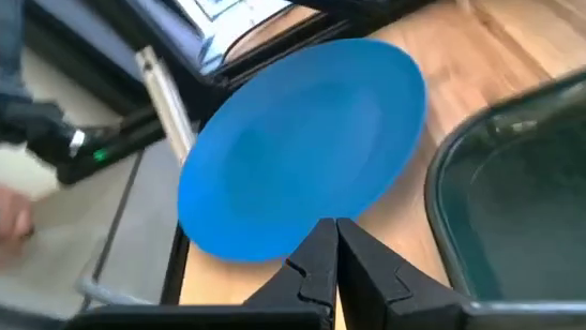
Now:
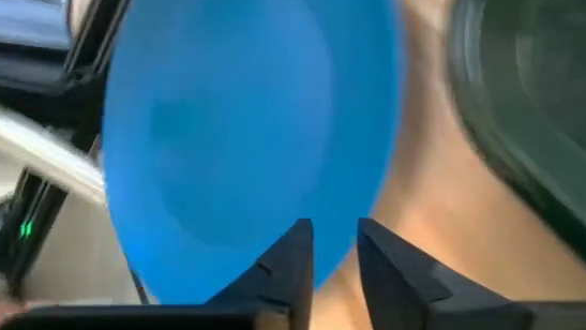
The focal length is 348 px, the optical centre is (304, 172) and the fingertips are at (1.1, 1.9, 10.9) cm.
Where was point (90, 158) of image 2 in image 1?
[192, 129]
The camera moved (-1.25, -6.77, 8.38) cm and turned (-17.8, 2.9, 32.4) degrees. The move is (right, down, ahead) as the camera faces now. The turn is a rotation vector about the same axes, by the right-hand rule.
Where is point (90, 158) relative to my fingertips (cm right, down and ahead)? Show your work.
Match in image 1: (192, 129)
Lens distortion: small
Without the rotation = (192, 129) rotated by (17.8, -2.9, -32.4) degrees = (128, 96)
Shift in y = 96 − 158 = -62 px
Pixels from centre = 96 − 172 = -76 px
Depth = (focal length × move down − pixels from centre × move ahead) ÷ shift = (348 × (-6.77) − (-76) × 8.38) ÷ (-62) = (-2355.96 − (-636.88)) ÷ (-62) = -1719.08 ÷ (-62) = 27.7 cm
Right of the camera ≈ -17.2 cm
Down from the camera ≈ -1.2 cm
From the fingertips = (right, down, depth) − fingertips = (-17.2, -1.2, 27.7) − (1.1, 1.9, 10.9) = (-18.3, -3.1, 16.8) cm
Would closing now pinch that exact spot? no
